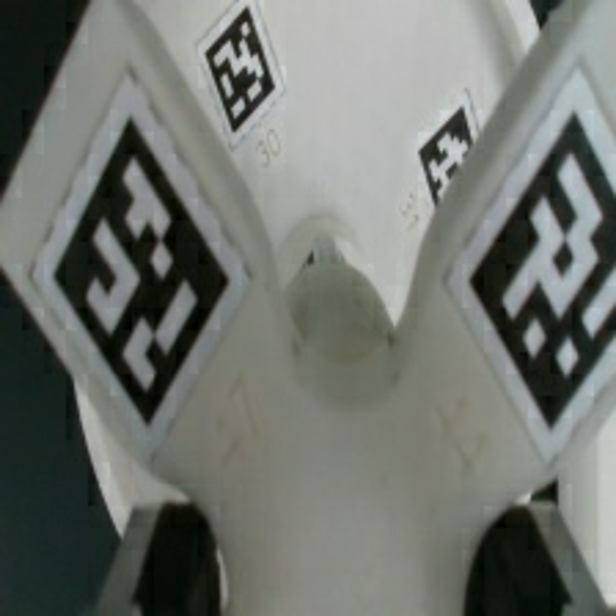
Input: Please identify which of the spot at <191, 512> and the spot at <416, 243> is nearest the camera.
Output: the spot at <191, 512>
Input: For this image, determine the depth of the disc at <331, 111>. In cm, please.
Output: 17.6 centimeters
Input: From the viewpoint of this shot, is the spot at <438, 430> under 3.3 centimeters away? (Y/N)
Output: N
